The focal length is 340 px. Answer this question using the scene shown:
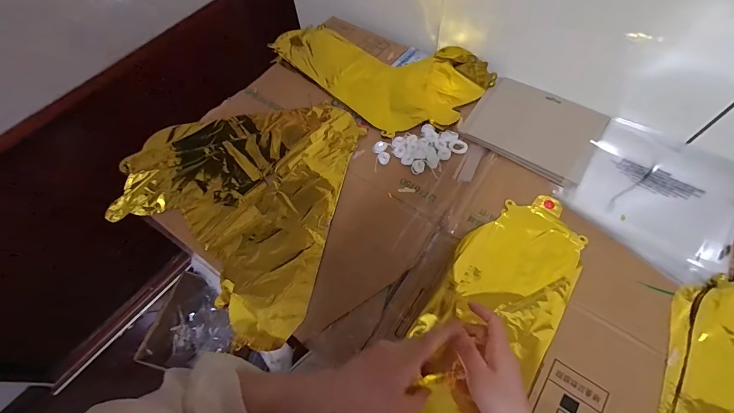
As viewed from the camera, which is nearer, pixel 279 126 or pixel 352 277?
pixel 352 277

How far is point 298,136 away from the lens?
1.960ft

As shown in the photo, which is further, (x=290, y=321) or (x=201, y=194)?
(x=201, y=194)

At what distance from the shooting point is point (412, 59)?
703 millimetres

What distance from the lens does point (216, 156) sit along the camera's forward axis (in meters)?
0.593

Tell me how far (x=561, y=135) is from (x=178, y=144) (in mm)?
666

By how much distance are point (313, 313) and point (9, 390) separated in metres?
1.285

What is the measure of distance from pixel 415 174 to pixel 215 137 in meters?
0.367

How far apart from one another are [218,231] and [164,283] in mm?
1009

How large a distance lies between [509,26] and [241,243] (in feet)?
1.955

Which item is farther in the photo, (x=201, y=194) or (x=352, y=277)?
(x=201, y=194)

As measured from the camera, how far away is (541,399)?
0.408m

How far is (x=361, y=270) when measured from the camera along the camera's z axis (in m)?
0.492

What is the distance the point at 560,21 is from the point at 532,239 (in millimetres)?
384

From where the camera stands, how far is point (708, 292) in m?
0.445

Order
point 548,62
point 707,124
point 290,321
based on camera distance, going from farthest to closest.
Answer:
point 548,62 > point 707,124 > point 290,321

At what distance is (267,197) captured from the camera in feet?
1.806

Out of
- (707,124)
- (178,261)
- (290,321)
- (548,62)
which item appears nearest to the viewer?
(290,321)

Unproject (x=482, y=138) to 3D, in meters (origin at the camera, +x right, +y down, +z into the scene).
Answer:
(0.196, -0.117, 0.580)

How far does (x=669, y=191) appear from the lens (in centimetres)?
52.2

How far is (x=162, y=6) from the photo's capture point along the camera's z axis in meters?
0.834

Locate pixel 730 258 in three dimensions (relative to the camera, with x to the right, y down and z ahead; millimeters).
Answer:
(494, 70, 463)

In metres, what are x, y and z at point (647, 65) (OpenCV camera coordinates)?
(0.453, -0.228, 0.550)
